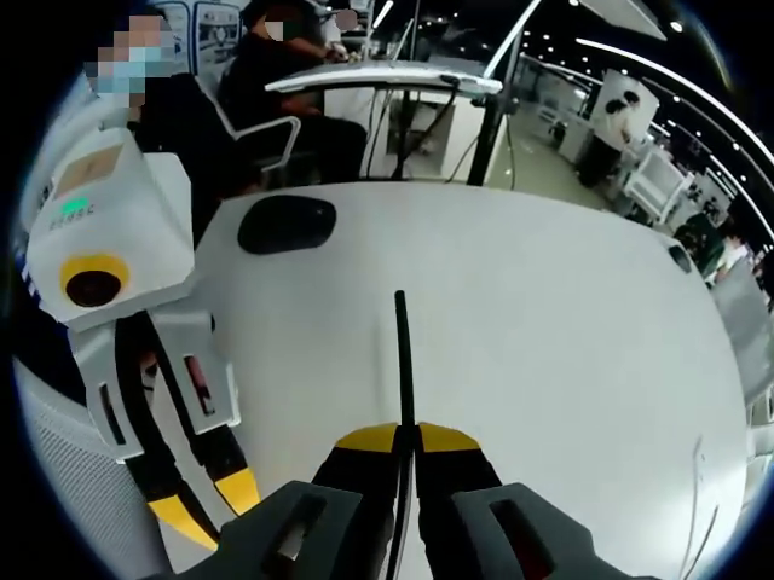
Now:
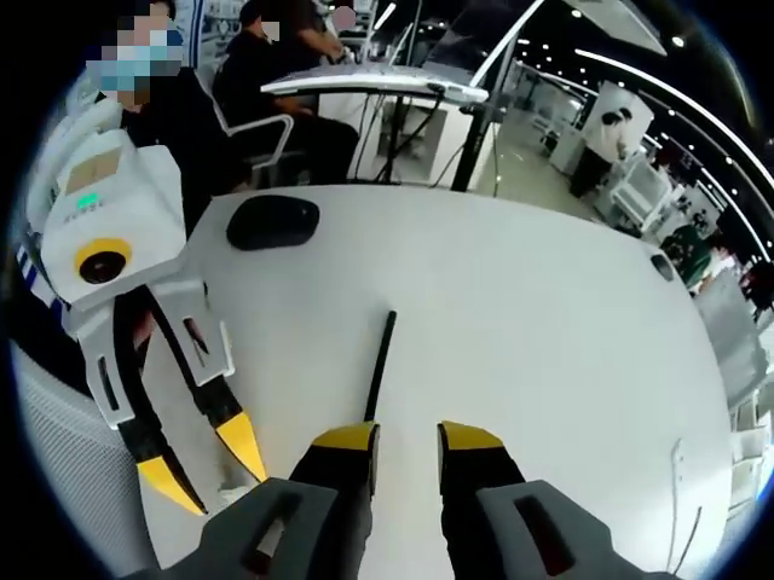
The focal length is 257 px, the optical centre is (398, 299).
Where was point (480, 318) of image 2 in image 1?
[505, 317]
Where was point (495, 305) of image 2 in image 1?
[519, 303]
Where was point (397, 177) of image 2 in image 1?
[408, 173]
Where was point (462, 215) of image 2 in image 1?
[476, 209]
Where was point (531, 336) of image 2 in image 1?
[556, 335]
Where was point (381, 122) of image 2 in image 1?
[389, 120]
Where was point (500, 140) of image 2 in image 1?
[510, 133]
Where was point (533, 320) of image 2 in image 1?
[558, 318]
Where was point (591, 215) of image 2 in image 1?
[603, 205]
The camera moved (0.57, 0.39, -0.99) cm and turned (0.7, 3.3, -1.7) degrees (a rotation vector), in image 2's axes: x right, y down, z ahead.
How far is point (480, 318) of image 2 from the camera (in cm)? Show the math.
Match in image 1: (505, 317)
Lens distortion: too large to triangulate
Depth by eye ≈ 21.9 cm
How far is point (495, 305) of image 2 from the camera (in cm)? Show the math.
Match in image 1: (519, 303)
Lens distortion: too large to triangulate
Depth by eye ≈ 23.0 cm
